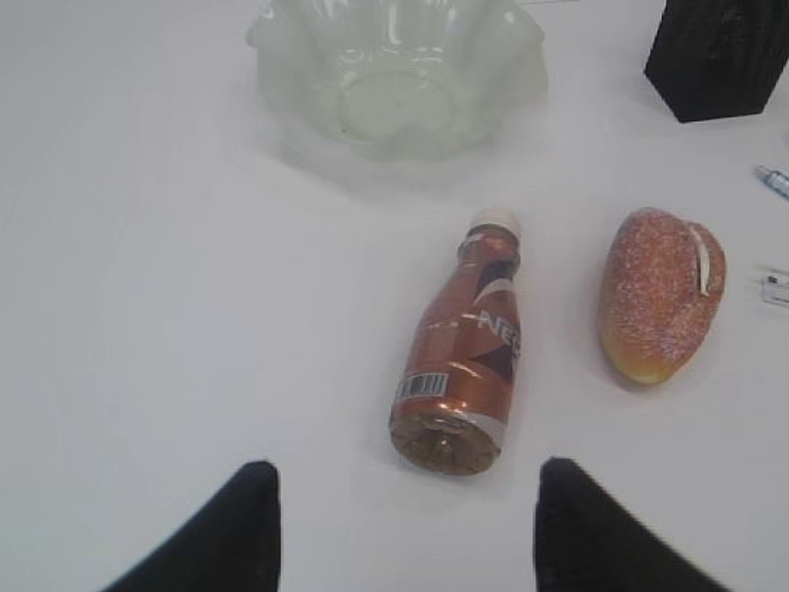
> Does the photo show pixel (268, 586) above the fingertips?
No.
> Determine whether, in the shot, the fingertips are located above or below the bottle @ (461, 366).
Below.
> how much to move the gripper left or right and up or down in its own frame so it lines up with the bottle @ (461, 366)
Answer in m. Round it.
0.03 m to the right; 0.07 m down.
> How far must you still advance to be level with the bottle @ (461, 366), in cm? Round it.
~21 cm.
